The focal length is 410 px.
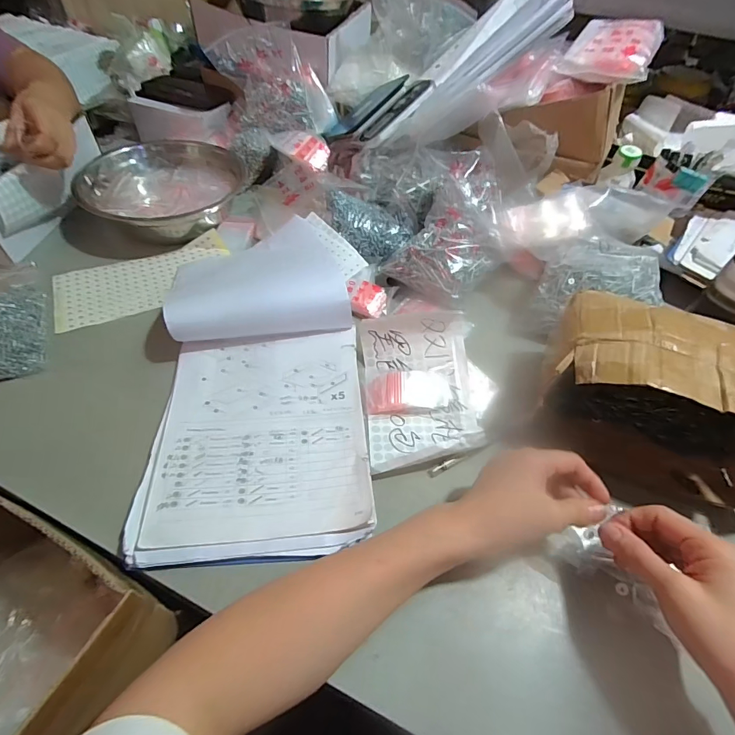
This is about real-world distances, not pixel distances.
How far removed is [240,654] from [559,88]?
0.780 meters

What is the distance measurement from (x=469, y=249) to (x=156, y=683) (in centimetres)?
54.2

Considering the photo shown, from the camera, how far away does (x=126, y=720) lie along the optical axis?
231mm

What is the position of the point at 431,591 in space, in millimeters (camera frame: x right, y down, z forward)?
(57, 198, 361)

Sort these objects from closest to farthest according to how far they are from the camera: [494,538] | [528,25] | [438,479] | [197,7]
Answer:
[494,538]
[438,479]
[528,25]
[197,7]

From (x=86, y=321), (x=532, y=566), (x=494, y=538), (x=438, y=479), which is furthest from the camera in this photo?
(x=86, y=321)

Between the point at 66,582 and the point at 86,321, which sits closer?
the point at 66,582

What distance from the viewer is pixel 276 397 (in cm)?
46.4

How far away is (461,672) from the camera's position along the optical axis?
0.331 meters

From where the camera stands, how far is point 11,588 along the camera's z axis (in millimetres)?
446

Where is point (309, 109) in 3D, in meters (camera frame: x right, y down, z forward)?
(-0.100, -0.446, 0.708)

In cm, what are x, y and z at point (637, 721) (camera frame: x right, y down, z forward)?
(20.8, 27.2, 31.4)

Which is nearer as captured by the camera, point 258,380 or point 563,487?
point 563,487

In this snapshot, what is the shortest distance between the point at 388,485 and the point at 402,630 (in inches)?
4.97

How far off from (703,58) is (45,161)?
3.986ft

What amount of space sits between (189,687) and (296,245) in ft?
1.668

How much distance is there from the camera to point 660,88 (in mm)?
919

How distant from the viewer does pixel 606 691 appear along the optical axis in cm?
32.9

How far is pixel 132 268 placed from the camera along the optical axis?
0.596 metres

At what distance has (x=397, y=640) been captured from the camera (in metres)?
0.338

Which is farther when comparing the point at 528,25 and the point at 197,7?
the point at 197,7

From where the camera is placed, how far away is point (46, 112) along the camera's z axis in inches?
20.34

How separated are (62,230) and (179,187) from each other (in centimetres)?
18.8
